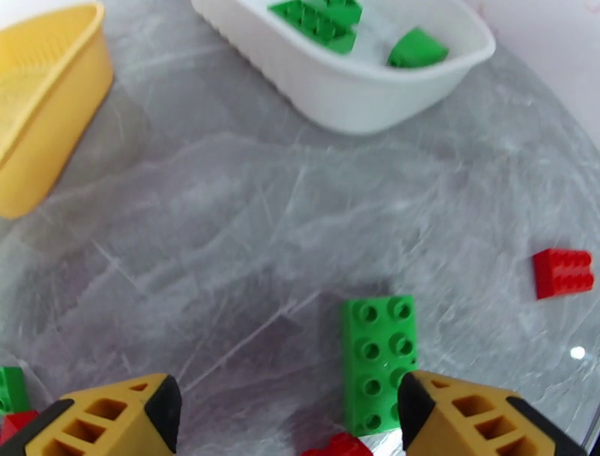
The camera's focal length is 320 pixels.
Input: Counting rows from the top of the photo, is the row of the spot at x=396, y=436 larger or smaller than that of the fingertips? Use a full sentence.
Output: The row number is larger for the spot at x=396, y=436.
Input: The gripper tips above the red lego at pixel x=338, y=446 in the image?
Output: Yep.
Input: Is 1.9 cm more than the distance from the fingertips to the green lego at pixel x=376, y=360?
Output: nope
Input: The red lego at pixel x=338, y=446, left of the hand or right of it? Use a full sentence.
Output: With respect to the fingers, the red lego at pixel x=338, y=446 is located on the right.
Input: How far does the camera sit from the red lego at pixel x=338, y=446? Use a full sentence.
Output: The camera is separated from the red lego at pixel x=338, y=446 by 11.3 cm.
